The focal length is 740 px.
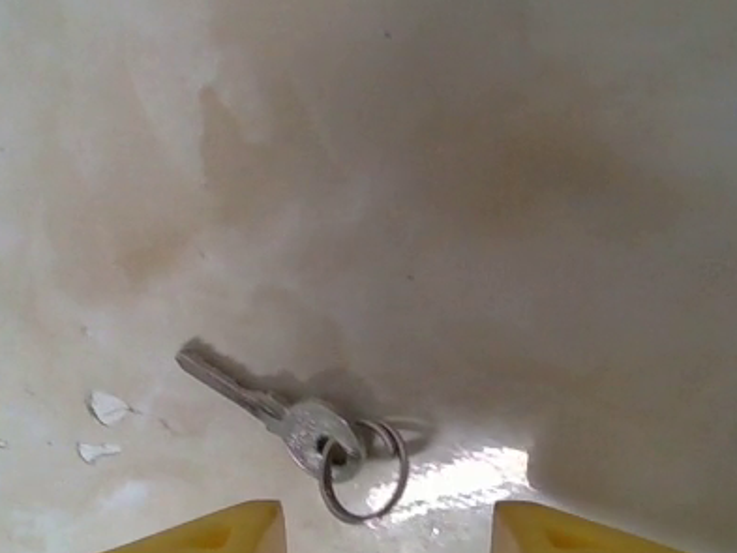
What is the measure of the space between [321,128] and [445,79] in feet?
0.060

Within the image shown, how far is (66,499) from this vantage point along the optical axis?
142 millimetres

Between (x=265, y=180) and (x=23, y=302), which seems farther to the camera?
(x=23, y=302)

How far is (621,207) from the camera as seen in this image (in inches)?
3.33

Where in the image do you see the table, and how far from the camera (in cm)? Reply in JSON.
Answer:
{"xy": [629, 83], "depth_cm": 8.0}

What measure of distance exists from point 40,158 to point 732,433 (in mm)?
109

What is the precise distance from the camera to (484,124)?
88 millimetres

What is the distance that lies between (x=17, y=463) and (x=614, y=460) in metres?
0.112

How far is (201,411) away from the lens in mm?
121

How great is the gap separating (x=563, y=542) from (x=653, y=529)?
22 millimetres

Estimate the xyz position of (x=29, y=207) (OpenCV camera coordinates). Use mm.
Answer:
(-57, -12, 124)

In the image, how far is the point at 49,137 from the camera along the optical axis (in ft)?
0.386

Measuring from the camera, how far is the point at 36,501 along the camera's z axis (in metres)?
0.146

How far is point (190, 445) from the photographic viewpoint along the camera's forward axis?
0.124 metres

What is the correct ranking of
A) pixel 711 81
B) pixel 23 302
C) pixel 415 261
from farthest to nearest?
pixel 23 302 > pixel 415 261 > pixel 711 81

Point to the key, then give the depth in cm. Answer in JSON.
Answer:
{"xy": [244, 392], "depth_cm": 11.5}

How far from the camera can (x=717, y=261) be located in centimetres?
8.2

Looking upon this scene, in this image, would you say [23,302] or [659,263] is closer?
[659,263]

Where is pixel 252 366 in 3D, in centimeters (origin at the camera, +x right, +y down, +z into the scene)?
(-1.8, 1.4, 11.4)
